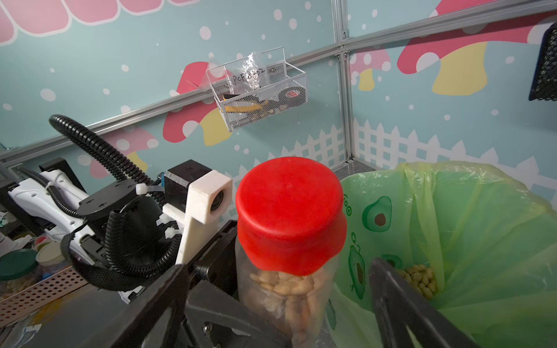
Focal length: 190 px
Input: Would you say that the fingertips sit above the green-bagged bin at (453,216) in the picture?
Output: no
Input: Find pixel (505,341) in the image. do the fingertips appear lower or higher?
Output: higher
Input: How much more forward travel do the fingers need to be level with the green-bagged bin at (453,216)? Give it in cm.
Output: 16.6
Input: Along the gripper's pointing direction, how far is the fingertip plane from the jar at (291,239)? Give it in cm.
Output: 0.8
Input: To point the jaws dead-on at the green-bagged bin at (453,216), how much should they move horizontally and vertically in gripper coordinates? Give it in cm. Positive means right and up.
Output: 26.2, -9.9
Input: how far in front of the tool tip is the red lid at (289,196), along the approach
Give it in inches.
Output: 1.2
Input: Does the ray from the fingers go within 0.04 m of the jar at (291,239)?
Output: yes
